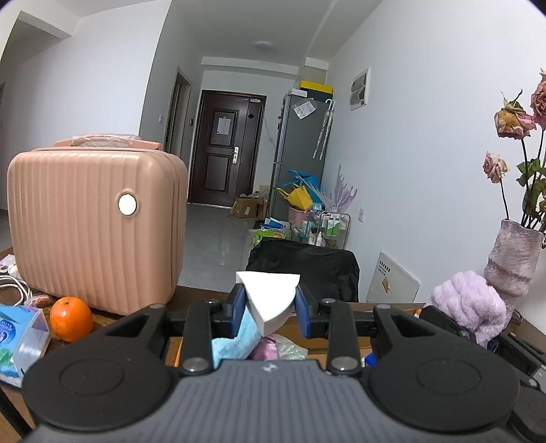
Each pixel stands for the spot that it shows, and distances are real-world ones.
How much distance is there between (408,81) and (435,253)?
1.002m

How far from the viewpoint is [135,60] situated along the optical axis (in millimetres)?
1927

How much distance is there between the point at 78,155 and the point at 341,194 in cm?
214.9

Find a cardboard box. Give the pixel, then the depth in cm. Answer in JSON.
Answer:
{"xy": [316, 344], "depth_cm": 32.4}

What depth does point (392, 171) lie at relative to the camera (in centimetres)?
138.3

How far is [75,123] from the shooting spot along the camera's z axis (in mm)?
2016

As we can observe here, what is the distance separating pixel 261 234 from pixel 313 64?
2.548 m

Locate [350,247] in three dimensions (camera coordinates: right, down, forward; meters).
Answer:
(0.602, 0.145, 1.857)

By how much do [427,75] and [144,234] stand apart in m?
1.453

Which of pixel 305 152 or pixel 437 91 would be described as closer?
pixel 437 91

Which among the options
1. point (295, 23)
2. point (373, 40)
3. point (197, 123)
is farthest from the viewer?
point (197, 123)

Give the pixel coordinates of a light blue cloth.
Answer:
(235, 341)

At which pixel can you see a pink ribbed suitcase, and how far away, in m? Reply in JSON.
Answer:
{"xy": [96, 225], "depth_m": 0.267}

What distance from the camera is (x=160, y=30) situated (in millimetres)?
1856

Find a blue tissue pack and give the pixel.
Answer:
(20, 344)

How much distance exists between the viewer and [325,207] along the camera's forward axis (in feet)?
7.348

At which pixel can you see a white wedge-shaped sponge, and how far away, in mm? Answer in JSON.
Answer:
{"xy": [271, 300], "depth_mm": 135}

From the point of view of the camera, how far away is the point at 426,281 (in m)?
0.977

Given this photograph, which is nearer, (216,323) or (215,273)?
(216,323)

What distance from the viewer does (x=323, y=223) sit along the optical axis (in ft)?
6.186

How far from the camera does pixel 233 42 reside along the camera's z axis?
3005mm

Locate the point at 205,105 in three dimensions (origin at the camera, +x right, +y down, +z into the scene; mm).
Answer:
(-1177, -2224, 4135)
